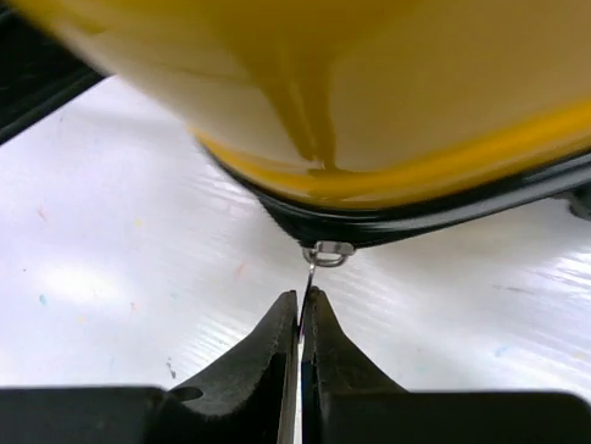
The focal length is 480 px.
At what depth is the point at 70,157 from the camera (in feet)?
1.056

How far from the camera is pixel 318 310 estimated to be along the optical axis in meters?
0.124

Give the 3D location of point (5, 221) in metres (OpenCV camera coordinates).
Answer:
(-0.197, 0.000, 0.335)

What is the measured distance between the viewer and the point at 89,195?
1.020ft

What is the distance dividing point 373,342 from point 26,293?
0.756 ft

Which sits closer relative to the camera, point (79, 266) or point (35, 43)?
point (35, 43)

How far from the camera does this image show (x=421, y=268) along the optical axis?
22.7 centimetres

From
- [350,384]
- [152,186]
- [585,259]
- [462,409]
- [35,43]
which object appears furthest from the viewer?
[152,186]

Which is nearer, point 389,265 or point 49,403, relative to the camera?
point 49,403

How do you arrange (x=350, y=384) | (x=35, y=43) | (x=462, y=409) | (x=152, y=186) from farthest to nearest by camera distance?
1. (x=152, y=186)
2. (x=35, y=43)
3. (x=350, y=384)
4. (x=462, y=409)

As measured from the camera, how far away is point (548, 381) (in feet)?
0.653

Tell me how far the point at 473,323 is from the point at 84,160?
254 mm

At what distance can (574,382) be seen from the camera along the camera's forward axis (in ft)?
0.641

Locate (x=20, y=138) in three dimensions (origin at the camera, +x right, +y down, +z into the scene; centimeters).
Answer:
(-19.0, -5.7, 34.2)

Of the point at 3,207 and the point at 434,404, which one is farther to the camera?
the point at 3,207

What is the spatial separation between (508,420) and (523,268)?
0.200m

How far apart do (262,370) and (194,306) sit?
19.2 centimetres

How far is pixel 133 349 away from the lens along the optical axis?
0.921ft

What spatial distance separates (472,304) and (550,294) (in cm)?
3.3

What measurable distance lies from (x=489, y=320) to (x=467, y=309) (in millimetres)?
11

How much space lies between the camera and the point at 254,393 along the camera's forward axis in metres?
0.072

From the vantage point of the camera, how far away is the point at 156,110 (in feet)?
0.988

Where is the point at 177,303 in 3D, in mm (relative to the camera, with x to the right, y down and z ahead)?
(-67, 46, 275)
